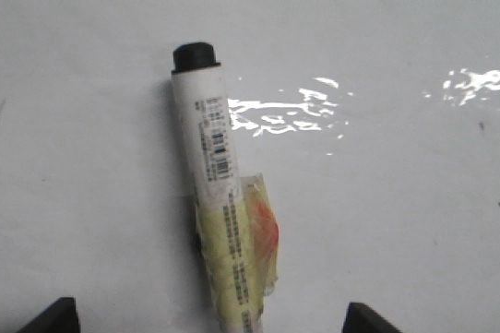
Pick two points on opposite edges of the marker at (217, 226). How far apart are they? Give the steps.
Real size ≈ 1.8 cm
Opposite edges: (197, 230), (249, 220)
Size in pixels = √((249 − 197)² + (230 − 220)²) = 53 px
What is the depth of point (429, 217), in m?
0.18
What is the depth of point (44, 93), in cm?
15.6
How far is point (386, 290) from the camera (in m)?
0.19
